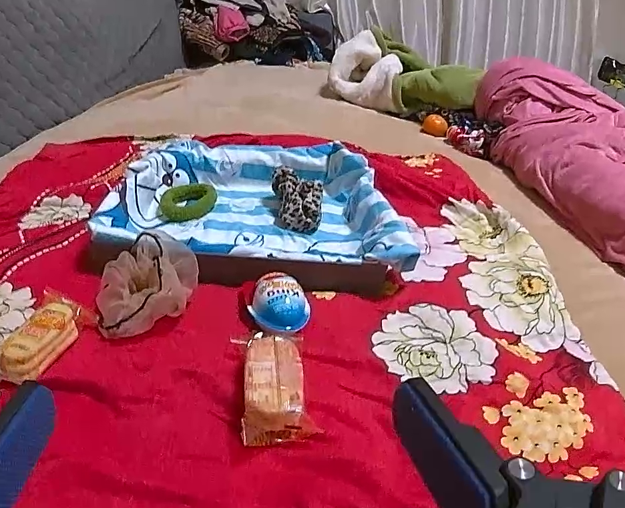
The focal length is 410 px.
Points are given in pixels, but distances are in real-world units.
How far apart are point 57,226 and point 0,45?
66.5cm

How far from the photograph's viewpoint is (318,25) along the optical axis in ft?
7.283

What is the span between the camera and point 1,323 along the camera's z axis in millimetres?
280

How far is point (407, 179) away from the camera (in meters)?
0.585

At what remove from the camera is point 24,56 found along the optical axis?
2.477 ft

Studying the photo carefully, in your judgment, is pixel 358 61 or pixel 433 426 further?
pixel 358 61

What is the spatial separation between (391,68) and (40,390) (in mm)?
1208

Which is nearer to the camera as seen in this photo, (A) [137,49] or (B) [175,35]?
(A) [137,49]

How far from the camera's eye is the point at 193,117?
0.894m

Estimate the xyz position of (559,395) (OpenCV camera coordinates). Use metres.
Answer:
(0.209, 0.110, 0.279)

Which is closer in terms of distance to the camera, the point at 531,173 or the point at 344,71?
the point at 531,173

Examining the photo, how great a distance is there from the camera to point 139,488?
19.4 cm

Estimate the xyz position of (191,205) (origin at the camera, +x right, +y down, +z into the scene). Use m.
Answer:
(-0.147, -0.059, 0.484)

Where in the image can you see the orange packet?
[274,389]

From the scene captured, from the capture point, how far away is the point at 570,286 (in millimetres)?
473

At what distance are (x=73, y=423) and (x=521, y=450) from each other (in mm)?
318

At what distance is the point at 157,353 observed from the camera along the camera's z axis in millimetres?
297

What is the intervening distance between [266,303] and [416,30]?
8.588 ft

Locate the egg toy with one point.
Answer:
(281, 312)
